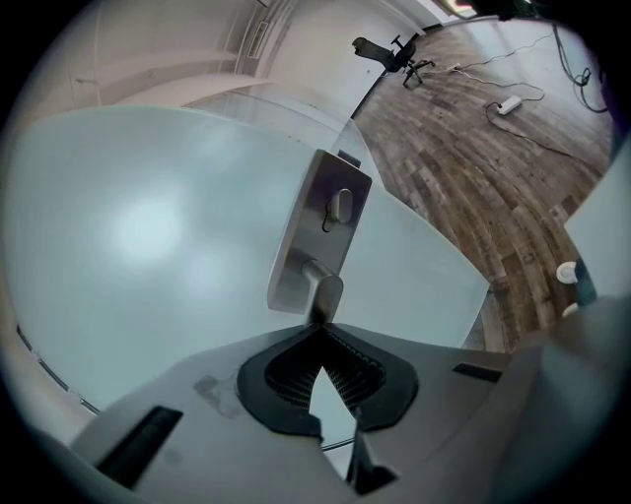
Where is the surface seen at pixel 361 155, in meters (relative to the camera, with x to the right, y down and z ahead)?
(0.656, -1.428, 1.952)

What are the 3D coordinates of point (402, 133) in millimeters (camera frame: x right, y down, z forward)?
(1096, -1510, 1463)

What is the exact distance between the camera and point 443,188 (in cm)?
92.5

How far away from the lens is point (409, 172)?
127.6cm

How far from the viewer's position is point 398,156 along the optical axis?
147.2 centimetres

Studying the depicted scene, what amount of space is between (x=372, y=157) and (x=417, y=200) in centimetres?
129.3

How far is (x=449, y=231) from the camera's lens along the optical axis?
85.0 cm

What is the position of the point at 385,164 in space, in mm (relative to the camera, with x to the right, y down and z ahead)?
(878, -1100, 1656)

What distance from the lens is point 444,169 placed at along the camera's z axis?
0.927 metres

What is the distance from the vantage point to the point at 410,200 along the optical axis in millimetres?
1208

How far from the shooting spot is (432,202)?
100.1 centimetres

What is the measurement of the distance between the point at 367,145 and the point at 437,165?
1671mm

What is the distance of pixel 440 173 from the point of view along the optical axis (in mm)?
960

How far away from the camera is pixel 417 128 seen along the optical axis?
124.4 centimetres
